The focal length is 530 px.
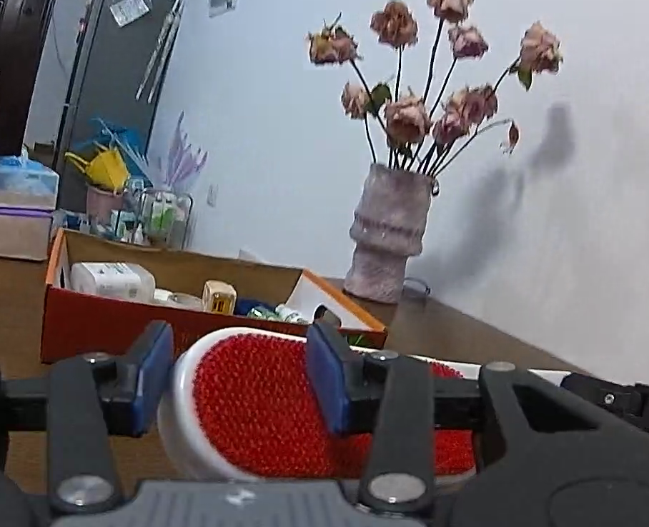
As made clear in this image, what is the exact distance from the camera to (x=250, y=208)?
1874 mm

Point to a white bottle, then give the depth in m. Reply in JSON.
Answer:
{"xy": [111, 281], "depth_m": 0.537}

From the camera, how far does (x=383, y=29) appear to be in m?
0.736

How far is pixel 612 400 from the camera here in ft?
0.638

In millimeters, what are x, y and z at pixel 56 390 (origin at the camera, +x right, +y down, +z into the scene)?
(-47, 24, 86)

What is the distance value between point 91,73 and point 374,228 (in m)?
2.594

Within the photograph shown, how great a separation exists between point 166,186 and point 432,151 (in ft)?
6.739

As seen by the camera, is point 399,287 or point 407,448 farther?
point 399,287

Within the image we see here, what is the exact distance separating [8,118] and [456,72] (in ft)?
13.821

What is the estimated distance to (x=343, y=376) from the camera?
0.369 ft

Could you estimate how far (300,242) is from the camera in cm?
158.2

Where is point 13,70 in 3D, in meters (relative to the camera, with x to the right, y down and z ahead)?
(-2.651, -1.639, 3.816)

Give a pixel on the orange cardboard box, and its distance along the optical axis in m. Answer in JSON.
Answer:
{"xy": [103, 324], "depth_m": 0.406}

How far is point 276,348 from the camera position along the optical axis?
145mm

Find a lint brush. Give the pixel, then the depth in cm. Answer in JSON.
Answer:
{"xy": [268, 406], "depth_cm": 13.0}

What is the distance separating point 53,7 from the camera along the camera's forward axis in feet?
12.484

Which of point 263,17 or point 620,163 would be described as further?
point 263,17

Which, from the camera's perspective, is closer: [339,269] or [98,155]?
[339,269]

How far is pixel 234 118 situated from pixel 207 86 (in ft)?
1.396

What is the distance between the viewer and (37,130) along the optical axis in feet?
13.378
